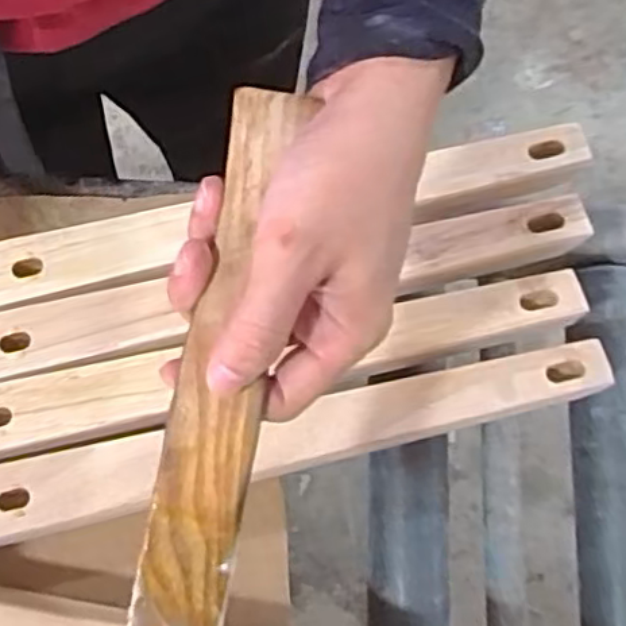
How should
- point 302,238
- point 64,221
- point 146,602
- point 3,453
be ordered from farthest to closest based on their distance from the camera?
point 64,221, point 3,453, point 146,602, point 302,238

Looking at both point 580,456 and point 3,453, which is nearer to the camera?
point 3,453

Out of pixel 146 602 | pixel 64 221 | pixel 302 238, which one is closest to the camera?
pixel 302 238

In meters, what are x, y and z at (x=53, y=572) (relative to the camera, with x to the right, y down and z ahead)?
(-0.166, 0.166, 0.497)

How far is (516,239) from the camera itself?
52.6 centimetres

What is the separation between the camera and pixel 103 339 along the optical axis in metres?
0.491

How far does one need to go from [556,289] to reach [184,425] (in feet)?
0.983

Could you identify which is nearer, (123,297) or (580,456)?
(123,297)

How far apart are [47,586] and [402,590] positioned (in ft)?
0.761

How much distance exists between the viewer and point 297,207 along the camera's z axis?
0.878 feet

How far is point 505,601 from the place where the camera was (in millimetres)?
575

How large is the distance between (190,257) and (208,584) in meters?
0.125

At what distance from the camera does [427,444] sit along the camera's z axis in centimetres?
57.3

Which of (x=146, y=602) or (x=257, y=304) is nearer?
(x=257, y=304)

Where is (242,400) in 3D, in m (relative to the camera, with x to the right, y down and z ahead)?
(-0.027, 0.032, 0.299)

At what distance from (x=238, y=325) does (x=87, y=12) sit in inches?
9.03

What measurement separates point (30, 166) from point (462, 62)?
0.290 meters

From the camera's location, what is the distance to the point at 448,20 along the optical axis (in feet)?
0.897

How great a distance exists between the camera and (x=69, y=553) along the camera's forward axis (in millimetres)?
504

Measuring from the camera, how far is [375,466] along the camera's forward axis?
573mm

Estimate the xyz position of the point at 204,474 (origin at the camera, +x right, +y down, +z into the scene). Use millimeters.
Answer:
(-41, 61, 300)

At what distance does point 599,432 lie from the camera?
0.591m
